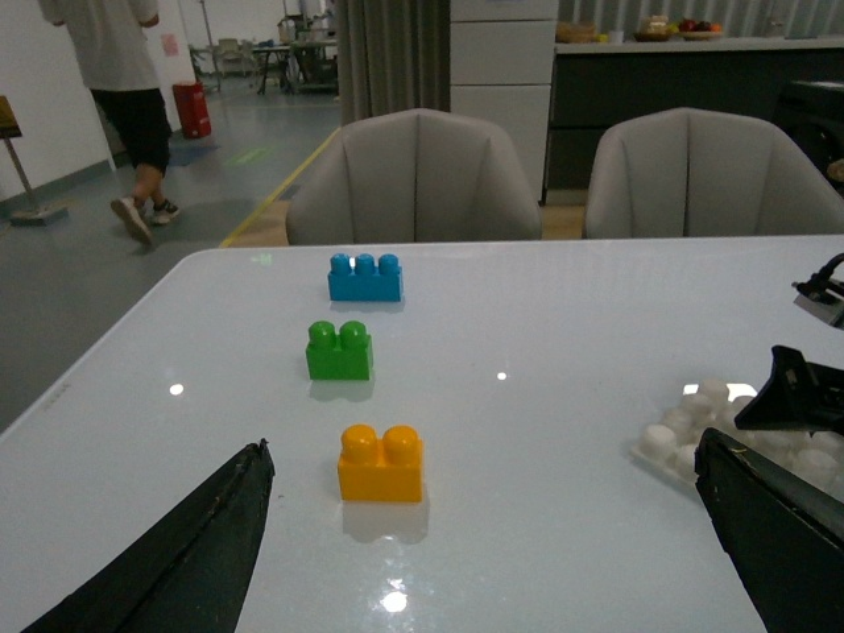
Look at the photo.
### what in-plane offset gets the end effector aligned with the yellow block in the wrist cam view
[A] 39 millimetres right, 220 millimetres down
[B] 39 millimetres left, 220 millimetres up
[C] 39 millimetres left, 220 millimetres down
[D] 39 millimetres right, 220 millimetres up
[C] 39 millimetres left, 220 millimetres down

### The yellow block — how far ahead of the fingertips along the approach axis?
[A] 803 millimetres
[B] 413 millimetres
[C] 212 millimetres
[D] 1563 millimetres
[C] 212 millimetres

